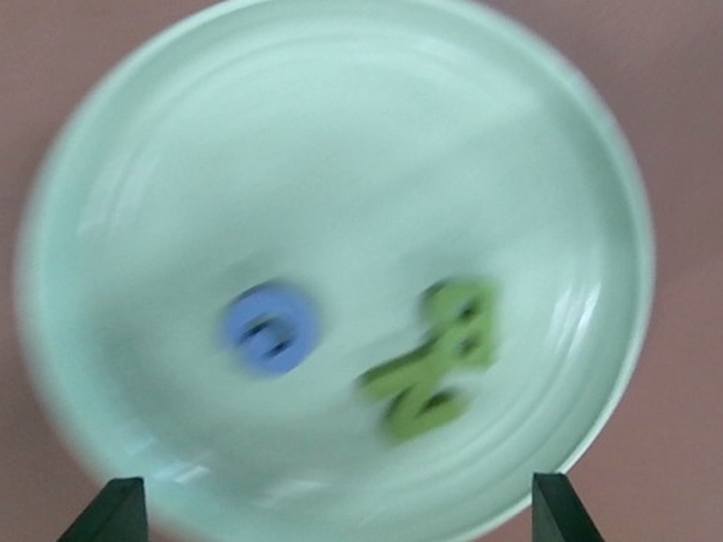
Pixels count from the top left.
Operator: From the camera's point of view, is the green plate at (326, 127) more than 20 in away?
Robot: nope
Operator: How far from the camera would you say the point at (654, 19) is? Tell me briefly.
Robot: Estimated at 8.4 in.
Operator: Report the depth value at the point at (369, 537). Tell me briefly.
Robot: Depth: 9.7 in.
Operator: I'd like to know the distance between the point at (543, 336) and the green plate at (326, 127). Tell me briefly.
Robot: I get 4.3 in.
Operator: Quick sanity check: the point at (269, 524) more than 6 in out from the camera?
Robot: yep
